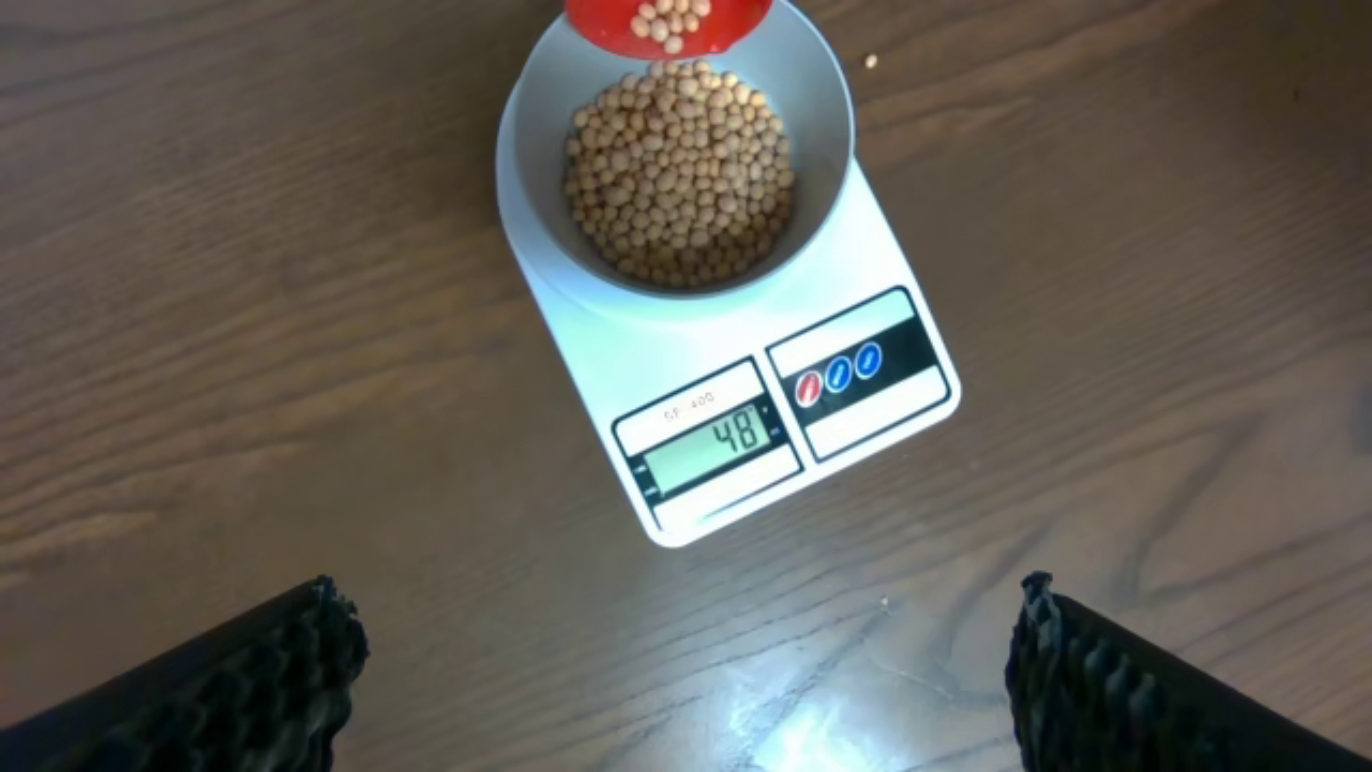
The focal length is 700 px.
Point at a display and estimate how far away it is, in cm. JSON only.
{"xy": [725, 440], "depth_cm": 30.0}
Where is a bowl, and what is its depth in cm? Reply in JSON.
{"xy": [783, 61], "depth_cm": 26.4}
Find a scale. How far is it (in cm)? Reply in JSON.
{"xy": [755, 382], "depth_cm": 29.9}
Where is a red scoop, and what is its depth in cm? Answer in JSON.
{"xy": [616, 41], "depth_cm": 21.6}
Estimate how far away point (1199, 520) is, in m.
0.32
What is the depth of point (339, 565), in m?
0.31
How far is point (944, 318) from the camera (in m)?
0.32
